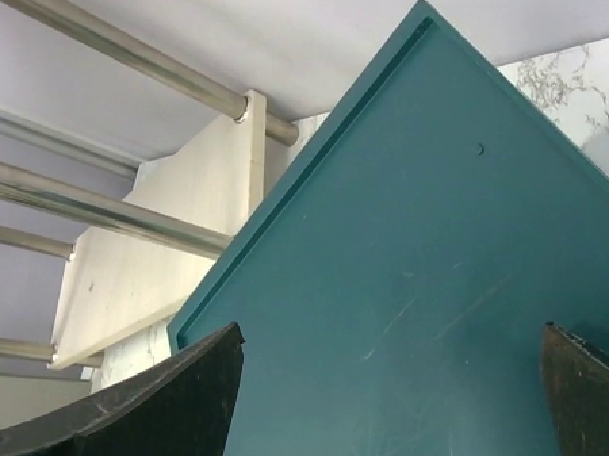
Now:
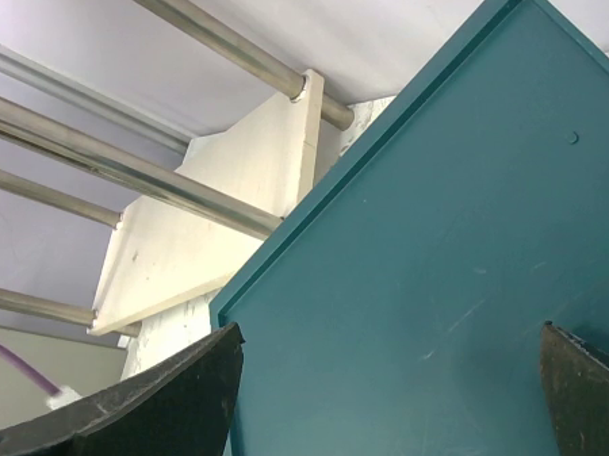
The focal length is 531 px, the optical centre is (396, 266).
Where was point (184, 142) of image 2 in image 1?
[133, 167]
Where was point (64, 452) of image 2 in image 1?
on the gripper
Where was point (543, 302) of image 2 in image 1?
[462, 298]
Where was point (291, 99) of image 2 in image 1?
[235, 120]
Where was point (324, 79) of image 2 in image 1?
[266, 98]
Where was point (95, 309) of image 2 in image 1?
[54, 343]
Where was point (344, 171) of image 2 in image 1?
[283, 191]
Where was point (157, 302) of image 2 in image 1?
[118, 330]
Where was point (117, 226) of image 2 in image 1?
[70, 258]
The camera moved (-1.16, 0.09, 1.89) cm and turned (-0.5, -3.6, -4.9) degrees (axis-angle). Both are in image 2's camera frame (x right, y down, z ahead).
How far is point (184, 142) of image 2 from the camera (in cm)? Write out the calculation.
In image 1: (133, 167)
Lens distortion: small
Without the rotation = (133, 167) rotated by (0.5, 3.6, 4.9) degrees = (182, 145)
Shift in y = 145 - 142 = 3 px, too small to triangulate
Depth ≈ 90.8 cm
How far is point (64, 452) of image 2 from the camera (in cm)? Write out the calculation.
In image 1: it moves with the camera, so can't triangulate
Depth ≈ 7.0 cm
